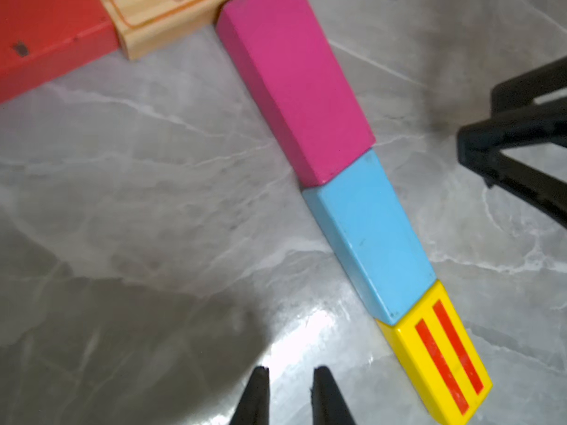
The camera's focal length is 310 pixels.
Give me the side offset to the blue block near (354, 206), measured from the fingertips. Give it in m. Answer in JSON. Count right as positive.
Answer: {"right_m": 0.023}
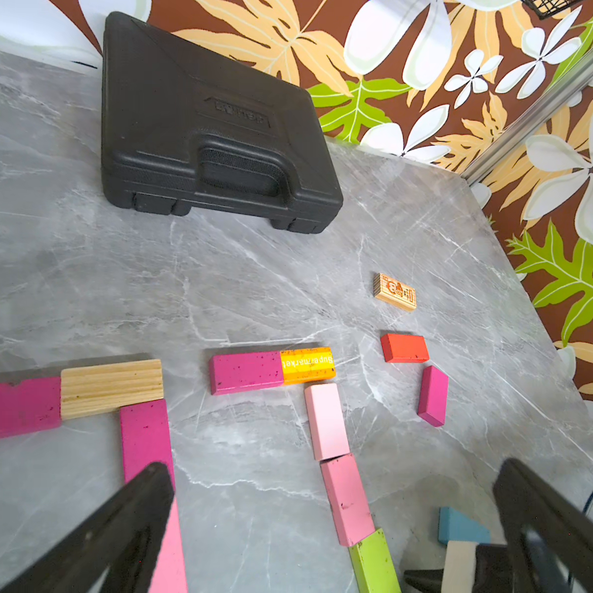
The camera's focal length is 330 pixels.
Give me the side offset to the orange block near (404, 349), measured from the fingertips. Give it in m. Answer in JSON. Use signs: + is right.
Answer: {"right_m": 0.087}
